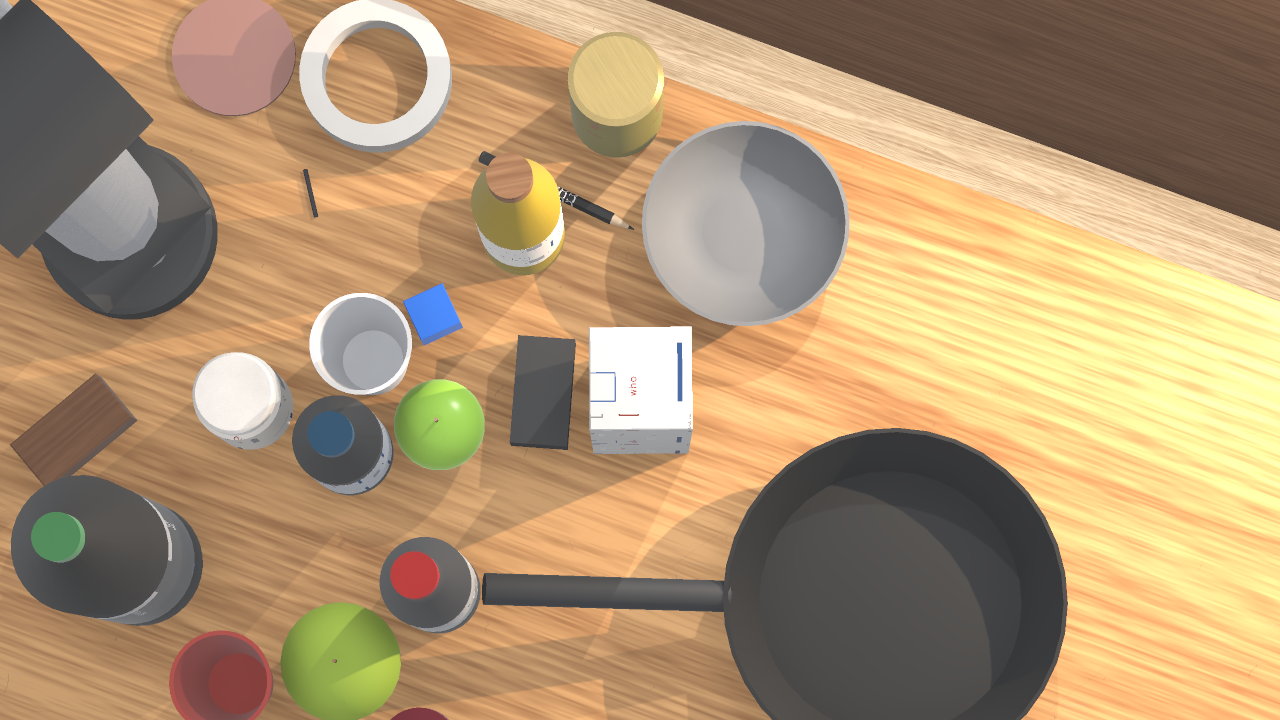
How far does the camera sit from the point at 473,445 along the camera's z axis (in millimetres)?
2083

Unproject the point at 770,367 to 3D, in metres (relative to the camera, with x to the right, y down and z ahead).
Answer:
(0.094, 0.005, 2.132)

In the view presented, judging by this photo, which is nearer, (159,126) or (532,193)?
(532,193)

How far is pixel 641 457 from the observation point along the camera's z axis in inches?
83.64

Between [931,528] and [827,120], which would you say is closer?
[931,528]

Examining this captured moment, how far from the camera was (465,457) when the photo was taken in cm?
208.5

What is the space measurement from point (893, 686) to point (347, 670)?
1.266ft

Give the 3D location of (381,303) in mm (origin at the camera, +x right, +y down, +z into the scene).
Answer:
(-178, -39, 2044)

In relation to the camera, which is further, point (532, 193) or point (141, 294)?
point (141, 294)

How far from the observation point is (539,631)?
2.109 meters

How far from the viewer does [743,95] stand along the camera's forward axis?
307.4 centimetres

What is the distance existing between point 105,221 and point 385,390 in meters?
0.330

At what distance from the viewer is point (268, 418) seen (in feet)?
6.711

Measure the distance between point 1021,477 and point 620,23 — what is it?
1094mm

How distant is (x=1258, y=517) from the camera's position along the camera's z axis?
6.952ft

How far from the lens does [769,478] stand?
2.123m

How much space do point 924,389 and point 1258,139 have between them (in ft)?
2.458
